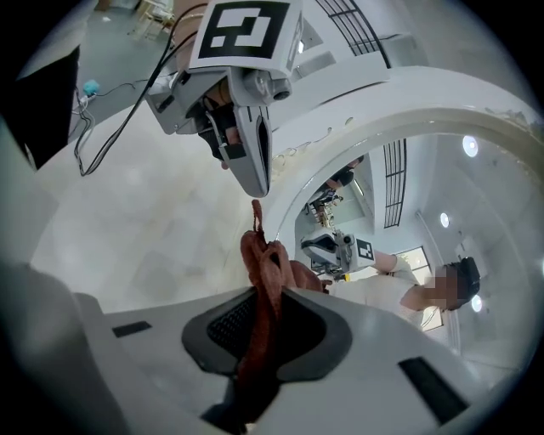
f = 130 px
depth from camera for the spot at (214, 283)
Use metres.
Answer: It's roughly 0.204 meters from the lens.
distance from camera to the spot at (161, 138) in metres?
Answer: It's about 0.242 meters away.
How far from the camera would you say the spot at (388, 199) is in metres?
Answer: Roughly 3.727 meters.
the depth at the spot at (254, 135) in metres?
Answer: It's 0.107 meters away.
Give me the range from the camera to the spot at (231, 206). Use metres.
Answer: 0.298 meters, roughly.
what's the real distance the spot at (388, 199) to the spot at (161, 138)
Use metres.
Answer: Around 5.796 meters.
What's the camera depth reading for the spot at (223, 149) in metres?
Answer: 0.108 meters.
